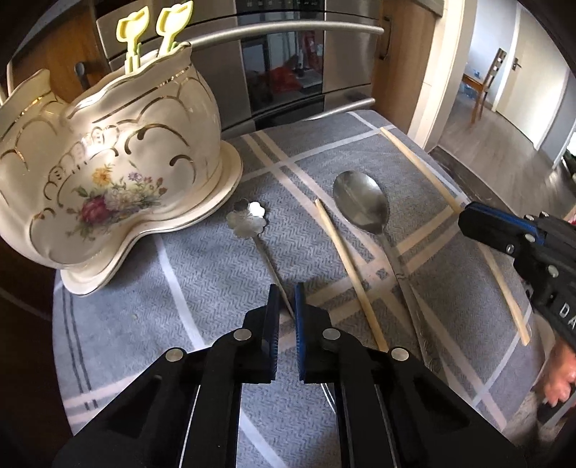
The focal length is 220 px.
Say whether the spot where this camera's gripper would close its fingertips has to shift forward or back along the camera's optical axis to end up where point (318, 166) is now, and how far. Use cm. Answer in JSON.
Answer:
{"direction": "forward", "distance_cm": 5.1}

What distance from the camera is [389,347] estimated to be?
108 mm

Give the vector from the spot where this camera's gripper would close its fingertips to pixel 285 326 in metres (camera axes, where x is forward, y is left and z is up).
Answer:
(-0.012, 0.001, -0.016)

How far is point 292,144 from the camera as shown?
199 mm

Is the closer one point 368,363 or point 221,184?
point 368,363

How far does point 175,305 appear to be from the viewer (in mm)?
125

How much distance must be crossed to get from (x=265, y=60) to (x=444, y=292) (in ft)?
1.367

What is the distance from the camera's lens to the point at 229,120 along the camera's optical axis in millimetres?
351

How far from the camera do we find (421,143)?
853mm

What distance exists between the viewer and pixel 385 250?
13.9cm

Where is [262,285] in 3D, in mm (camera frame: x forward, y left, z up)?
(132, 15, -29)

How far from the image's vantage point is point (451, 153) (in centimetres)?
99.0

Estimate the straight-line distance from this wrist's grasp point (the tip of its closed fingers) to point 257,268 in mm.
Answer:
25

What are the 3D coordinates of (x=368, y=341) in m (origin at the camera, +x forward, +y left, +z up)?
(0.111, -0.045, -0.059)

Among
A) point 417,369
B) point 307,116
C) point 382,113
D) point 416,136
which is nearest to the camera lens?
point 417,369

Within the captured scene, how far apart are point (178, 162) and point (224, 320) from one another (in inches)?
3.60

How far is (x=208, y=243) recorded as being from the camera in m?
0.147

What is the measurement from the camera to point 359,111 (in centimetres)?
23.5

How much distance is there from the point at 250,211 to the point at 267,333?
0.322 feet

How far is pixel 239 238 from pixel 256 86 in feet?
1.081

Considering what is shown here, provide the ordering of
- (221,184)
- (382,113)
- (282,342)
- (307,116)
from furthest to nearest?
1. (382,113)
2. (307,116)
3. (221,184)
4. (282,342)

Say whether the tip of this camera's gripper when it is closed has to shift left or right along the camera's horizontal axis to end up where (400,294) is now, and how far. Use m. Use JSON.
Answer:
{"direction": "right", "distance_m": 0.071}

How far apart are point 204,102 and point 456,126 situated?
1905 mm

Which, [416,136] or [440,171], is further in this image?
[416,136]

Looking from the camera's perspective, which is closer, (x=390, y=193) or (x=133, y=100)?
(x=133, y=100)

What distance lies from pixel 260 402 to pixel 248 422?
15 millimetres

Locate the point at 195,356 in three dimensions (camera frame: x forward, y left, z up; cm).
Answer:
(6.9, 3.5, -4.5)
